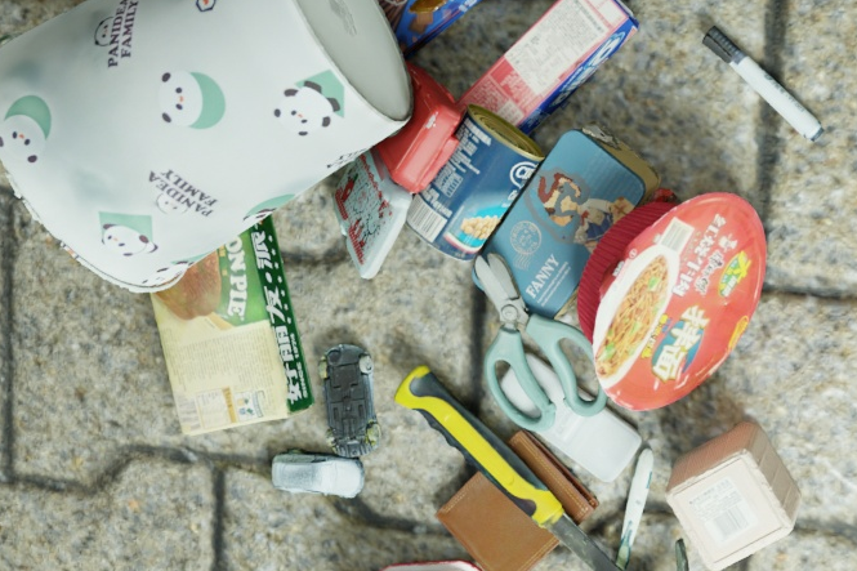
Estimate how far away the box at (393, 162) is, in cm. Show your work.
Endpoints: (444, 86), (347, 247)
Physical span ≈ 15.9 cm
Span in pixels = √((444 − 347)² + (247 − 86)²) = 188 px
Focal length ≈ 1180 px
Depth = focal length × physical span ÷ span in pixels = 1180 × 15.9 ÷ 188 = 99.8 cm
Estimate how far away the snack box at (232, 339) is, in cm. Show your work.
Endpoints: (241, 233), (283, 418)
Physical span ≈ 17.8 cm
Span in pixels = √((283 − 241)² + (418 − 233)²) = 190 px
Depth = focal length × physical span ÷ span in pixels = 1180 × 17.8 ÷ 190 = 110.5 cm
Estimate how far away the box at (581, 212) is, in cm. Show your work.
Endpoints: (628, 147), (527, 308)
Physical span ≈ 16.3 cm
Span in pixels = √((628 − 527)² + (308 − 147)²) = 190 px
Depth = focal length × physical span ÷ span in pixels = 1180 × 16.3 ÷ 190 = 101.2 cm
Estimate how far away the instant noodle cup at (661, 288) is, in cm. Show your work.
Endpoints: (655, 201), (655, 409)
Physical span ≈ 17.0 cm
Span in pixels = 409 − 201 = 208 px
Depth = focal length × physical span ÷ span in pixels = 1180 × 17.0 ÷ 208 = 96.4 cm
